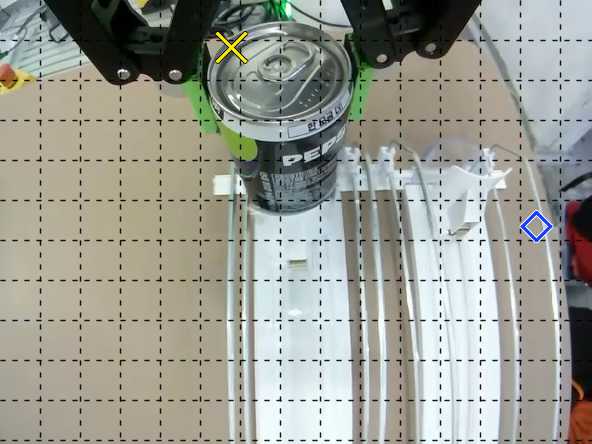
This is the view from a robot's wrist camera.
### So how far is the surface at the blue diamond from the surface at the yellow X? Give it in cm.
28.3 cm

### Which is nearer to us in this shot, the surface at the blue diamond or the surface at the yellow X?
the surface at the yellow X

